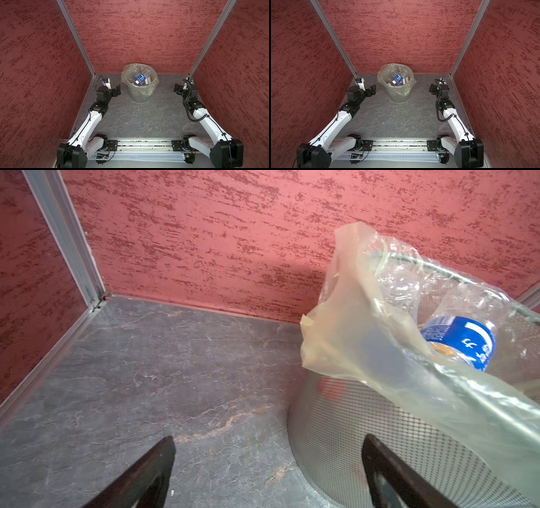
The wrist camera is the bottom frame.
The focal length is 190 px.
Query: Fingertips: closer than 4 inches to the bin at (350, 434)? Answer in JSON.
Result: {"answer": false}
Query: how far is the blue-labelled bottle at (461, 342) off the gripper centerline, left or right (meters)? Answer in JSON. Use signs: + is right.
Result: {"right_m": 0.194}
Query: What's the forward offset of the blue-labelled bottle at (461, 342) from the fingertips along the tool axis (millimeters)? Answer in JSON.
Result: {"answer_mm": 101}
